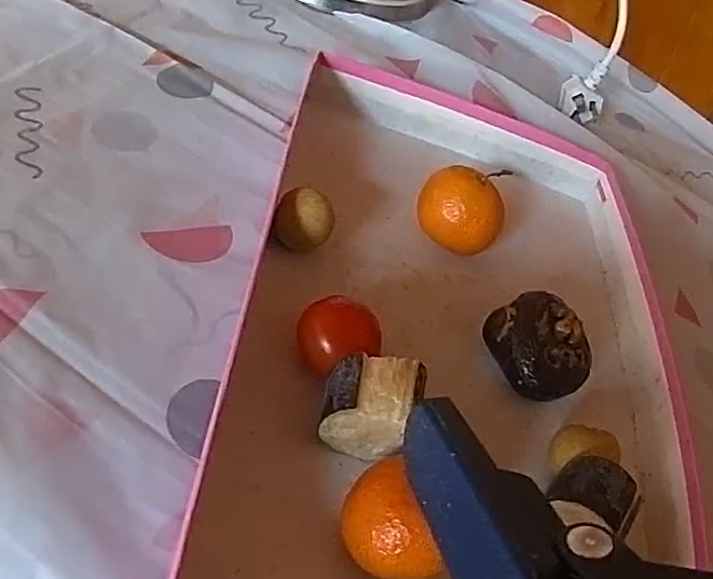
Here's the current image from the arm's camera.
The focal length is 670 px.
Find the distance between the orange at <381, 525> and the camera. Measure in cm. Number only.
=> 17.4
How far is point <14, 87> from me, looking through this camera? Measure in cm. Number only.
=> 27.8
Pick the nearer of point <315, 389> and point <671, 272>.
=> point <315, 389>
